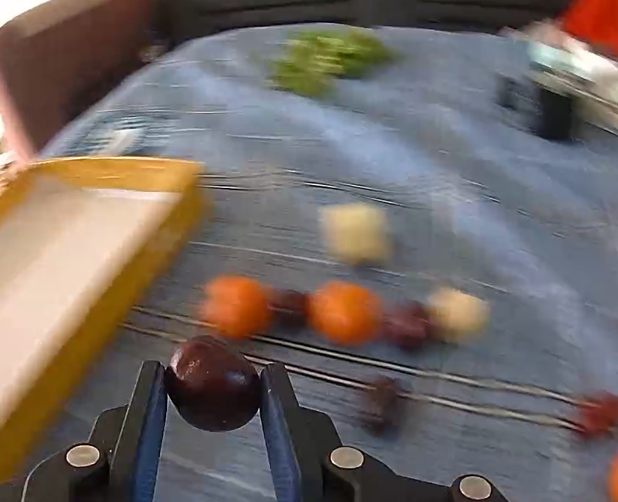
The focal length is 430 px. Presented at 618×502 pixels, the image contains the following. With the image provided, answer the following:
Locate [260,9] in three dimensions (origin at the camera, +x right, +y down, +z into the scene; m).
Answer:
(-0.134, -0.888, 1.405)

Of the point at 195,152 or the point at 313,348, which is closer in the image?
the point at 313,348

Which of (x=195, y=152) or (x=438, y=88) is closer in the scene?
(x=195, y=152)

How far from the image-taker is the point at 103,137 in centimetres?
48.3

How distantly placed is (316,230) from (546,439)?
0.679ft

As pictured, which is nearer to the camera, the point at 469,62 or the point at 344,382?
the point at 344,382

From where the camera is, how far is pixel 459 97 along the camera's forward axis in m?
0.439

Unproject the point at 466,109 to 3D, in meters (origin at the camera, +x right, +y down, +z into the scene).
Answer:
(0.168, -0.142, 0.406)

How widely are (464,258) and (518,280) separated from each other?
40mm

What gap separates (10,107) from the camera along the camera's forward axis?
3.648 feet

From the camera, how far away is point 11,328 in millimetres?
265

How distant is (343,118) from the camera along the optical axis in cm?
40.1

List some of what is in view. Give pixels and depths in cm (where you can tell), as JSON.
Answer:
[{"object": "tray", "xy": [45, 283], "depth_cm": 30.0}, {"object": "dark plum", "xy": [215, 383], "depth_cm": 10.6}, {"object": "black box", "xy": [555, 111], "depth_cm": 34.7}, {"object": "red bag", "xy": [614, 3]}, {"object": "blue patterned cloth", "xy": [529, 227], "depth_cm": 26.9}]

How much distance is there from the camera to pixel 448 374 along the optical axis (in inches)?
8.54

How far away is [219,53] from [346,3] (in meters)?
0.912

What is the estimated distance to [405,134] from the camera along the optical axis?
14.74 inches

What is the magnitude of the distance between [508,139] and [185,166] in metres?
0.284

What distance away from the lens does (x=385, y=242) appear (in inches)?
11.53
